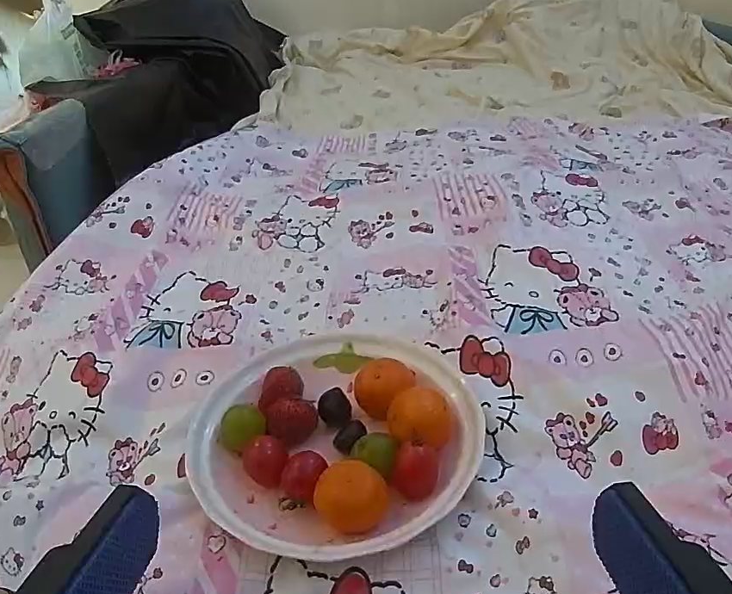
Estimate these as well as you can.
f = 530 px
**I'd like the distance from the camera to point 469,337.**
about 402mm

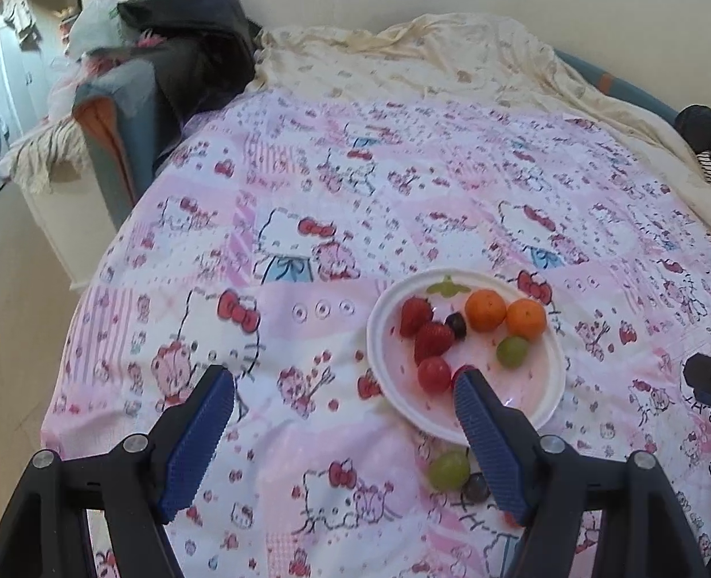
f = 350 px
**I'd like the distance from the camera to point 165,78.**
about 476mm

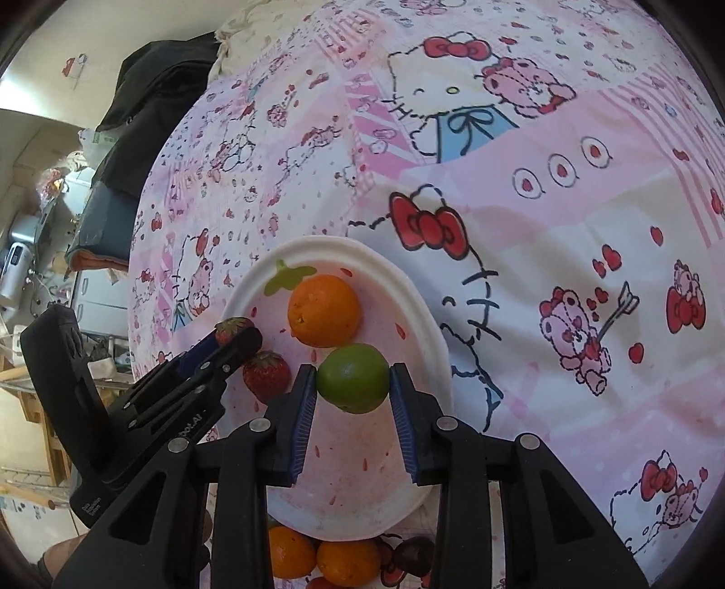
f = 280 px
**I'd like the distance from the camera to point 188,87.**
about 627mm

